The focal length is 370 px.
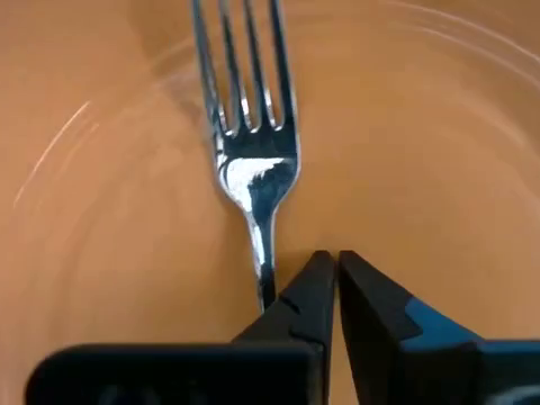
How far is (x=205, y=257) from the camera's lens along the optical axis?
9.6 centimetres

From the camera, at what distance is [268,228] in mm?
93

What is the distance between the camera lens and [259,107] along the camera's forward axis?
0.09m

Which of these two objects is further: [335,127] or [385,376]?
[335,127]

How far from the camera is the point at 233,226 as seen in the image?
9.6 centimetres

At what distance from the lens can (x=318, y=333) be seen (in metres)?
0.06

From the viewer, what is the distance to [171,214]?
0.10m

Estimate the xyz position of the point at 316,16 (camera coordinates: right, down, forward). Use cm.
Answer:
(1.2, -4.8, 9.3)

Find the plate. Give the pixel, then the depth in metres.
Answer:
(477, 170), 0.092 metres

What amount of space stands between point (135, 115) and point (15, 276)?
0.165ft

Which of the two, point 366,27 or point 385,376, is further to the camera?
point 366,27

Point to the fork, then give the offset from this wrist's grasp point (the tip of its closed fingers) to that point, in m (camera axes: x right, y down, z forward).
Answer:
(246, 146), offset (-0.026, -0.033, -0.015)

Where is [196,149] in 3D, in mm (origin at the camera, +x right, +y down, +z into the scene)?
(-19, -14, 96)

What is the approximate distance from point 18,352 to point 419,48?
5.02 inches

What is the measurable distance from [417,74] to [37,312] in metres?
0.12

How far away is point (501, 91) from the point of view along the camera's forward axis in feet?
0.30

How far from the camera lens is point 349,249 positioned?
95mm

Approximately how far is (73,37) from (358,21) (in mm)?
72
